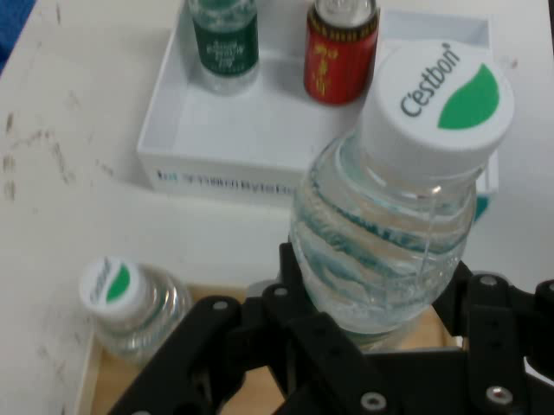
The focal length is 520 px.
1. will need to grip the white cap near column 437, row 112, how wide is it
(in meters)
roughly 0.029m
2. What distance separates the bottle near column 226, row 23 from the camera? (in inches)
18.0in.
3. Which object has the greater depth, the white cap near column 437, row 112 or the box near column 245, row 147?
My answer is the box.
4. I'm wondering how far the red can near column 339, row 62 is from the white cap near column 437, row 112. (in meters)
Around 0.381m.
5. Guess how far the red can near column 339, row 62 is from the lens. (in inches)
Its depth is about 18.7in.
